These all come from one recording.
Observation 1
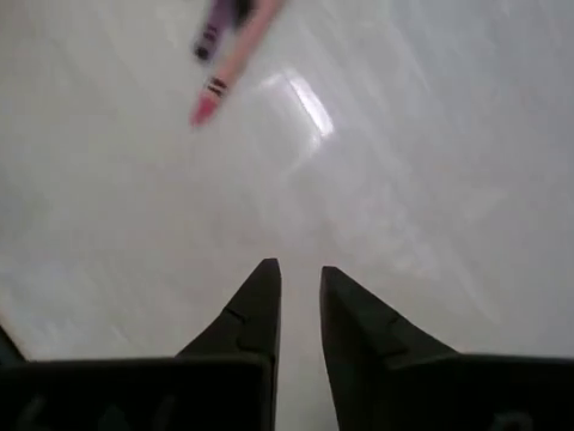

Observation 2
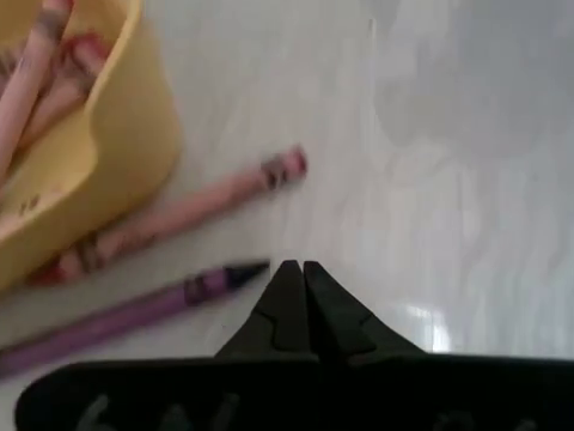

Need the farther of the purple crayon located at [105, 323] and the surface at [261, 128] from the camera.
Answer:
The surface at [261, 128] is the farther one.
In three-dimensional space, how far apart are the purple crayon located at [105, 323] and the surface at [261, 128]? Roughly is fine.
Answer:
Straight line: 10 centimeters.
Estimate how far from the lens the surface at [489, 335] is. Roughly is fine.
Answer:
15 centimeters.
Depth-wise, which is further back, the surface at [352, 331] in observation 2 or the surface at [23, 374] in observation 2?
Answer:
The surface at [23, 374] in observation 2 is further.
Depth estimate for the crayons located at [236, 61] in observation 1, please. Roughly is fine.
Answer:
19 centimeters, roughly.
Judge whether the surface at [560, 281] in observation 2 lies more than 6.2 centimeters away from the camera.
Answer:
yes
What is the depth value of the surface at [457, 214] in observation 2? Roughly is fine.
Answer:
I'd say 16 centimeters.
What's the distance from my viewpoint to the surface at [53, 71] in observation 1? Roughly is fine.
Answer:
I'd estimate 17 centimeters.
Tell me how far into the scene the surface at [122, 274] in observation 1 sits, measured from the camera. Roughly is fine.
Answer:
It's about 18 centimeters away.
